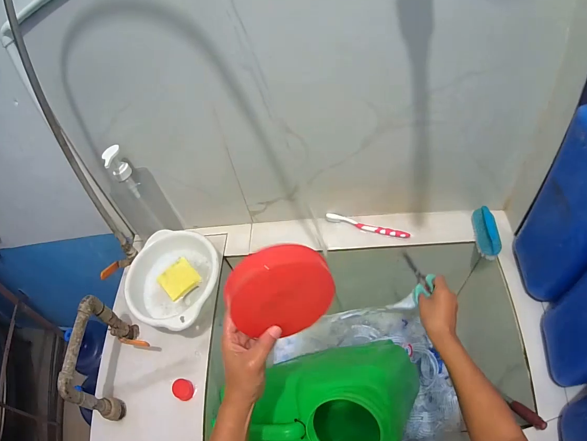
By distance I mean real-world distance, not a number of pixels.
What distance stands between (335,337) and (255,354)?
1.922ft

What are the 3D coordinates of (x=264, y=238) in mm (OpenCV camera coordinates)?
(-61, 39, 683)

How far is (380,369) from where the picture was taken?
46.3 cm

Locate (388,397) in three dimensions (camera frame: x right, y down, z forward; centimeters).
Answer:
(13.4, 25.6, 40.0)

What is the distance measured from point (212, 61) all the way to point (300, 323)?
1.294 feet

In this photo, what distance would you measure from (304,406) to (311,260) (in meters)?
0.254

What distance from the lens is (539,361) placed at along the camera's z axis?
1.345 ft

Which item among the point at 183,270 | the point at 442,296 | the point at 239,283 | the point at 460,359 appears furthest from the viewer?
the point at 183,270

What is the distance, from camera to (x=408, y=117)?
0.497 m

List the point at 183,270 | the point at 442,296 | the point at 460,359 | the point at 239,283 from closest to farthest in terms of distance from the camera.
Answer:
the point at 239,283, the point at 460,359, the point at 442,296, the point at 183,270

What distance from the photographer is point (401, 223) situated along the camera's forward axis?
661 mm

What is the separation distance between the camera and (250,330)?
344mm

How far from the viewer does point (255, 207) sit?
68.6cm

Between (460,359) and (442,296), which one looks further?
(442,296)

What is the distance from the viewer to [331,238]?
66.2cm

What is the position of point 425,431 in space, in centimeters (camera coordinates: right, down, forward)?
(34.1, 55.6, 66.4)

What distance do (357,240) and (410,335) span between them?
40.4 cm

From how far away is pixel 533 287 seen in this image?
0.487m

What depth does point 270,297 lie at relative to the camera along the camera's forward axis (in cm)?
33.7

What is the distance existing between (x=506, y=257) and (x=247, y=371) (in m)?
0.563

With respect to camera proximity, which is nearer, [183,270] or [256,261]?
[256,261]

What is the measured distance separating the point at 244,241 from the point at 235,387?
390 mm

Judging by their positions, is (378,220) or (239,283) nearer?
(239,283)
